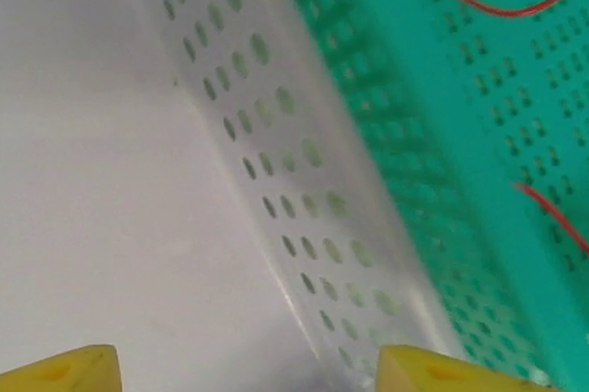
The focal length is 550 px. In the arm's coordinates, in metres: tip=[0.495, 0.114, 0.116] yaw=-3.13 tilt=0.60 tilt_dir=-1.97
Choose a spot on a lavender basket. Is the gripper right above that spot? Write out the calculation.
Lavender basket: at (260, 104)
Going straight down, the gripper lands at: (169, 294)
Offset right in the image ≈ 0.019 m
Offset up in the image ≈ 0.058 m
Image right, in the arm's axes = (cos(yaw), sin(yaw)) = (cos(-3.13), sin(-3.13)) = (-1.000, -0.012)
Image up, in the arm's axes = (-sin(yaw), cos(yaw)) = (0.012, -1.000)
Move = offset right × image right + offset up × image up = 0.019 × (-1.000, -0.012) + 0.058 × (0.012, -1.000) = (-0.018, -0.058) m
Target = tip + move = (0.495, 0.114) + (-0.018, -0.058) = (0.477, 0.056) m
Distance to move = √((-0.018)² + (-0.058)²) = 0.061 m
Lined up (within 0.02 m)? 0.061 ≥ 0.02, so no
